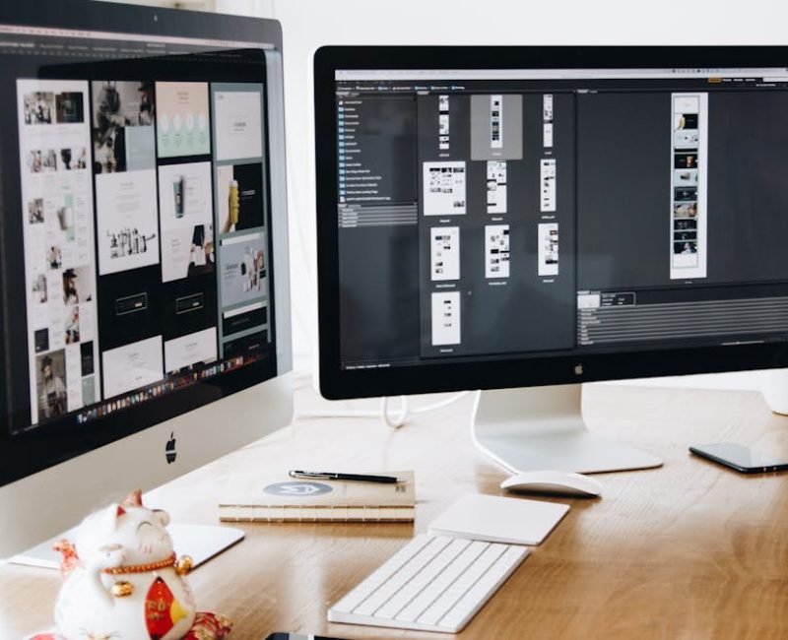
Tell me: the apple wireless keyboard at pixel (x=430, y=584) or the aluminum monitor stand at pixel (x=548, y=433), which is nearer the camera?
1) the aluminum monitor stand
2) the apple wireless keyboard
2)
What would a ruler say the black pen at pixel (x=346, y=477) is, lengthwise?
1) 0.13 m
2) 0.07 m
1)
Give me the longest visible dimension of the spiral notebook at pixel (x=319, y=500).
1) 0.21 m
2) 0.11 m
1)
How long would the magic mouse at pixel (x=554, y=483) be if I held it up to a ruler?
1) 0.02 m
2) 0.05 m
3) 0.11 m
3)
